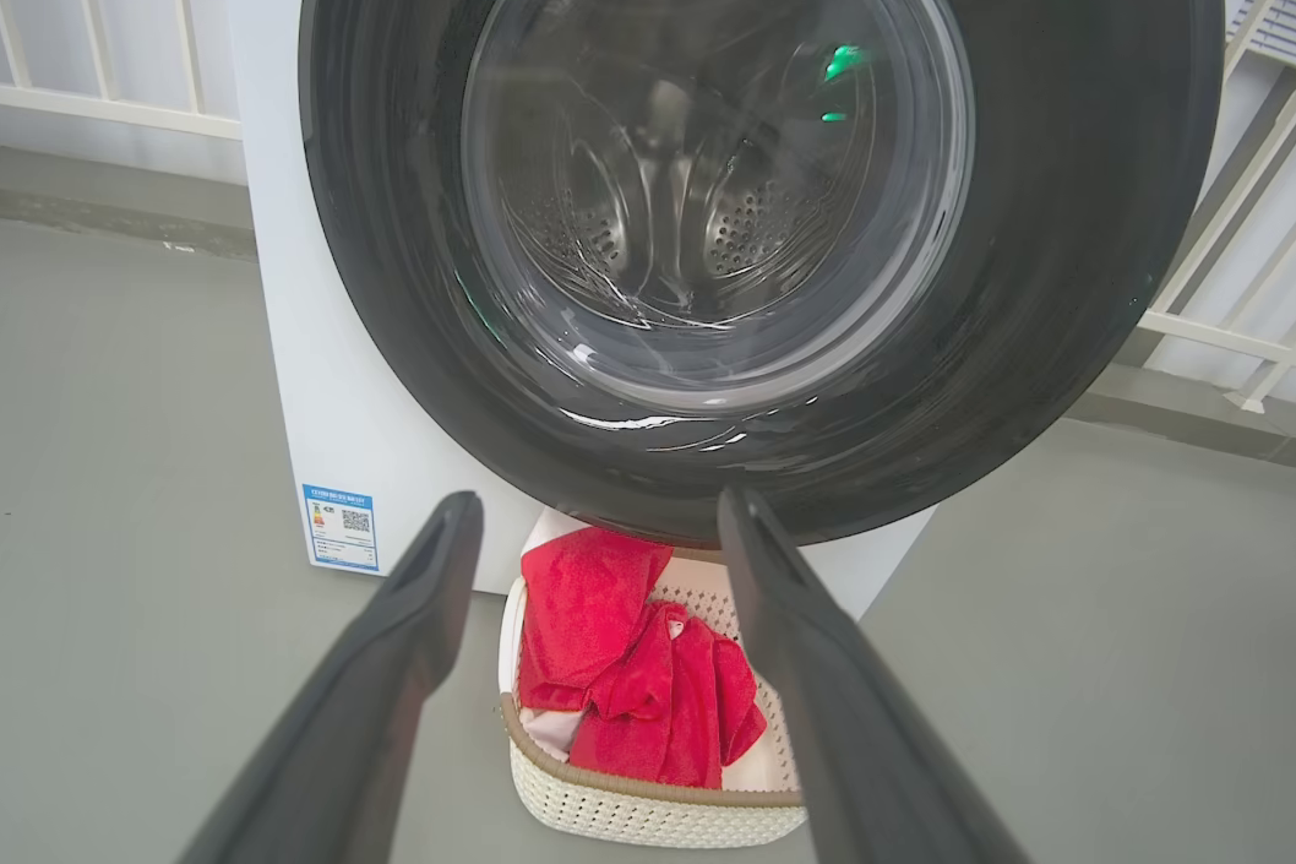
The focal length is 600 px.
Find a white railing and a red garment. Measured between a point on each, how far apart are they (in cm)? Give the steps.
White railing: at (74, 106), depth: about 110.0 cm
Red garment: at (591, 574), depth: about 52.4 cm
Difference across the image: about 123.7 cm
Depth difference = 110.0 - 52.4 = 57.6 cm
Straight-line distance = sqrt(difference across the image^2 + depth difference^2) = sqrt(123.7^2 + 57.6^2) = 136.5 cm
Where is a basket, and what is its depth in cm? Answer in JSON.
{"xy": [591, 804], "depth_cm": 40.7}
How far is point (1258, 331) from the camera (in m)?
1.256
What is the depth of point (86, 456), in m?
0.750
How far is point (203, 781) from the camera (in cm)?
47.7
